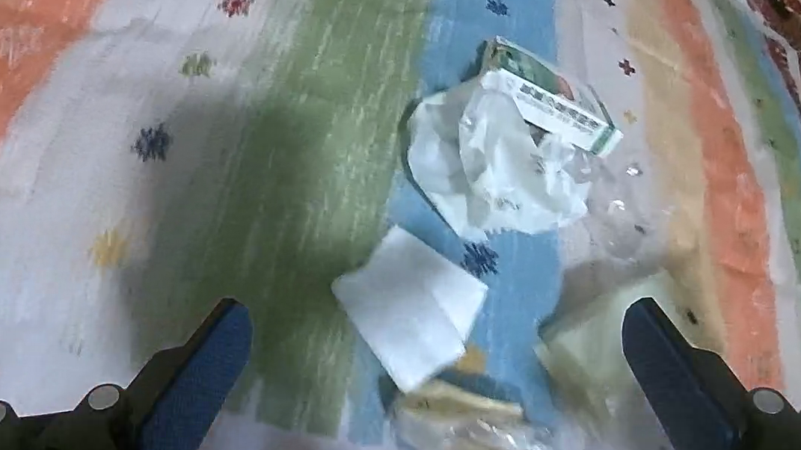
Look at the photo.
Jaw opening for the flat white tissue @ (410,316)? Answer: approx. 0.068 m
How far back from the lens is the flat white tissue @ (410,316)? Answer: approx. 0.220 m
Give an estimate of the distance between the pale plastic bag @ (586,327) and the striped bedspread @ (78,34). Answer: approx. 0.349 m
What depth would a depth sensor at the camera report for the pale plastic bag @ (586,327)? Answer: approx. 0.234 m
